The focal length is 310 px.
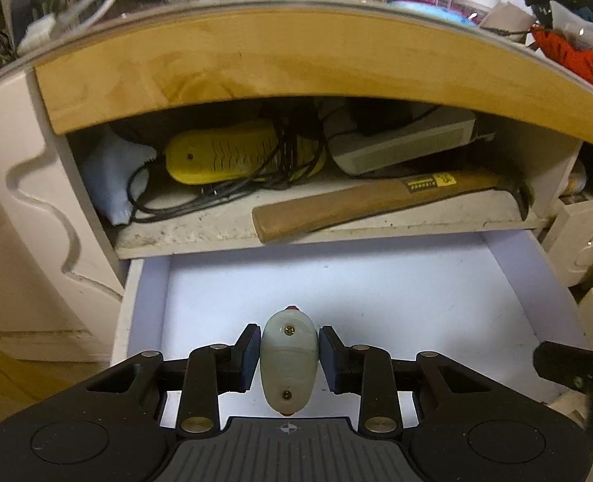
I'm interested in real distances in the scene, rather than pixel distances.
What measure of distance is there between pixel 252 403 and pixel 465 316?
0.229m

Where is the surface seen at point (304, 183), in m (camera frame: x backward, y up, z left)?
(-0.292, 0.054, -0.008)

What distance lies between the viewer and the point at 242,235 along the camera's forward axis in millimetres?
238

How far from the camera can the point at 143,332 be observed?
22.0cm

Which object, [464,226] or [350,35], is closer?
[350,35]

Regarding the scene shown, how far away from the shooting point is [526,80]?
14.7cm

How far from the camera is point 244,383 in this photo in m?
0.096

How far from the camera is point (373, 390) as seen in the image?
0.076 meters

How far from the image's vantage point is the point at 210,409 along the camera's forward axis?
0.064 metres

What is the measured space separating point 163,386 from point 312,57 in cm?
15.9

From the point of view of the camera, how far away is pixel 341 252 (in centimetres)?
34.2

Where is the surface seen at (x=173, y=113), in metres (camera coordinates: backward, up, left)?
(-0.256, 0.120, 0.112)

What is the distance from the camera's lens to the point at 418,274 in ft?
1.063

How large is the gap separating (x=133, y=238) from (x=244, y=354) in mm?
175

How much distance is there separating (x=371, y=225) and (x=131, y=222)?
20.7cm

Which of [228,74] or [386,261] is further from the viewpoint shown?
[386,261]

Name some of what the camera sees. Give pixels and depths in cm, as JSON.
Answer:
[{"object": "open drawer", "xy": [146, 301], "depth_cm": 23.8}]

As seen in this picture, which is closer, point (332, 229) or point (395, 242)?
point (332, 229)
